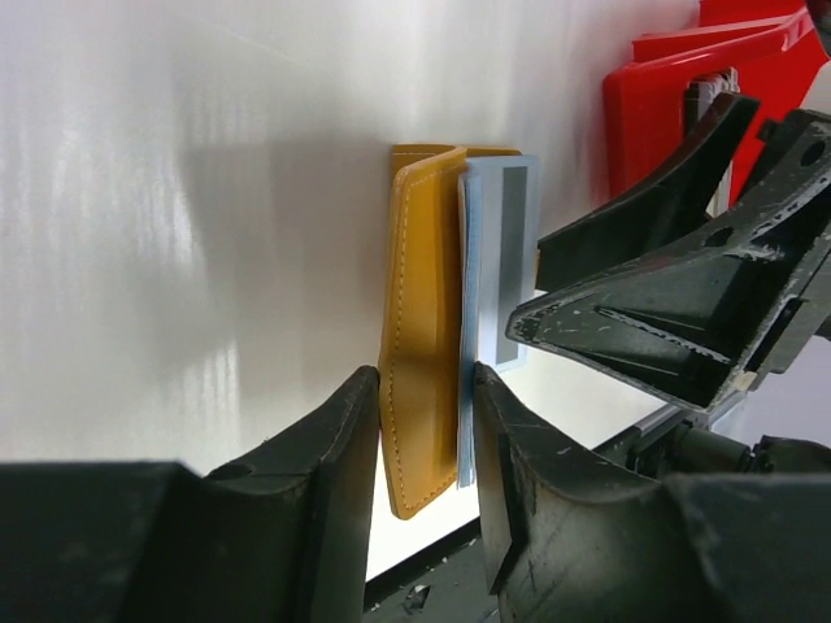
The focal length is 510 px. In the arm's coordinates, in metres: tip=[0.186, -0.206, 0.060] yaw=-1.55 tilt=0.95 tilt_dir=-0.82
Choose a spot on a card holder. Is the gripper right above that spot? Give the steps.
Card holder: pixel (422, 310)
Going straight down, the gripper lands at: (418, 374)
Gap right in the picture: about 0.003 m
Gap up in the picture: about 0.019 m
Picture right, in the arm's axes = (cos(yaw), sin(yaw)) = (cos(-1.55), sin(-1.55)) = (0.021, -1.000)
Picture up, in the arm's axes = (-sin(yaw), cos(yaw)) = (1.000, 0.021)
Move = gap right * picture right + gap up * picture up = 0.003 * (0.021, -1.000) + 0.019 * (1.000, 0.021) = (0.019, -0.003) m
New position = tip + move = (0.186, -0.206) + (0.019, -0.003) = (0.205, -0.209) m
Distance to move = sqrt(0.019^2 + (-0.003)^2) = 0.019 m
Lined up (within 0.02 m)? 0.019 < 0.02, so yes
